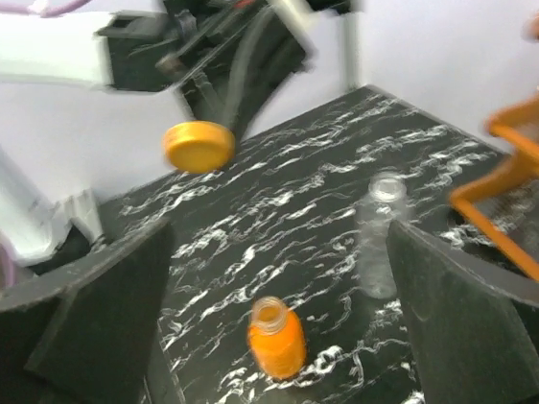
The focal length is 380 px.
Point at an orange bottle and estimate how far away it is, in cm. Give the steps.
Location: (276, 344)
Edges: (248, 337), (303, 337)
Apparent size = 303 - 248 = 55 px
True size ≈ 6.6 cm
Distance from the camera = focal length × true size / apparent size = 380 × 6.6 / 55 = 45.6 cm
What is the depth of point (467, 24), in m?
0.680
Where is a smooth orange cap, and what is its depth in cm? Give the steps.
Location: (198, 147)
Edges: (164, 147), (234, 147)
Apparent size = 234 - 164 = 70 px
True size ≈ 4.1 cm
Distance from the camera = focal length × true size / apparent size = 380 × 4.1 / 70 = 22.3 cm
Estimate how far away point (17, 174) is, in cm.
47.1
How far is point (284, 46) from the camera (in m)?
0.283
